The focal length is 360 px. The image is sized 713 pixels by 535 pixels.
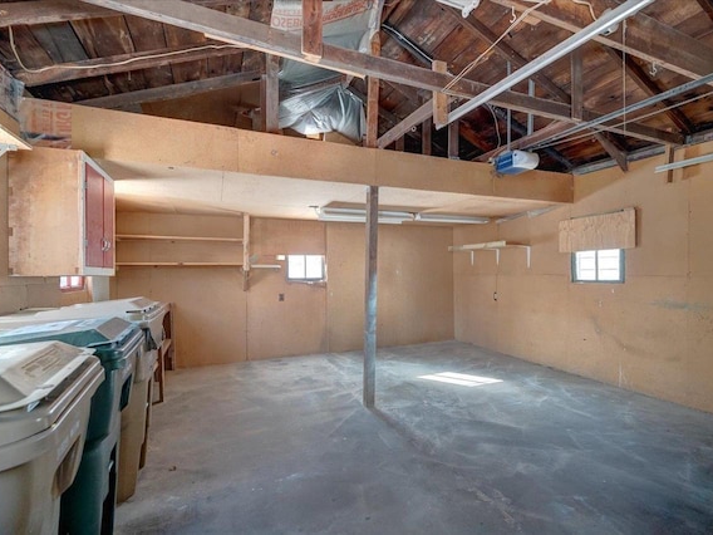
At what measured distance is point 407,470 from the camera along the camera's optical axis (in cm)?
242

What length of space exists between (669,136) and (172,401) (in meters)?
5.69

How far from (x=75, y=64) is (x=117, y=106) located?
2.63 ft

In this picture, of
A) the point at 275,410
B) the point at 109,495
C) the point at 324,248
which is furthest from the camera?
the point at 324,248

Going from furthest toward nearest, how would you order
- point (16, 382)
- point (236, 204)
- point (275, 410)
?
point (236, 204), point (275, 410), point (16, 382)

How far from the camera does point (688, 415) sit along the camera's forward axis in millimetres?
3286

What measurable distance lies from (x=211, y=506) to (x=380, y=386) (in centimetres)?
238

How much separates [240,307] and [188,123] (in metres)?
3.12

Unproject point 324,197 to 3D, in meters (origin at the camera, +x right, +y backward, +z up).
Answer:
(-0.37, -4.13, 0.81)

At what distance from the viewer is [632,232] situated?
12.8ft

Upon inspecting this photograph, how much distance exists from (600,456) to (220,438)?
9.51 feet

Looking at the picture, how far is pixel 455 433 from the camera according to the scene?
295 centimetres

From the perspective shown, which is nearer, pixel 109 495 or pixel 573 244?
pixel 109 495

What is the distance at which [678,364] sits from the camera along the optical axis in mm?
3556

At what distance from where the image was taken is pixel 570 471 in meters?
2.38

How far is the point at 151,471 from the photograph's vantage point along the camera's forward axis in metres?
2.44

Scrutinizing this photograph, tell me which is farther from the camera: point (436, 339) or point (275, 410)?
point (436, 339)

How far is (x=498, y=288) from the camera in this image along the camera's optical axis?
583 centimetres

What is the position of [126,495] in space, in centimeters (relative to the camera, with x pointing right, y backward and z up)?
(-135, -213, -134)

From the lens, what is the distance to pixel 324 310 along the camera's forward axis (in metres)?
5.94

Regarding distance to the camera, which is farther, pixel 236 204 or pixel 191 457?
pixel 236 204

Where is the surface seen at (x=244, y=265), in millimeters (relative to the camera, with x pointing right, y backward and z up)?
(-1664, -5332, 29)

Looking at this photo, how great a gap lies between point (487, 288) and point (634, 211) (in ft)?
8.27
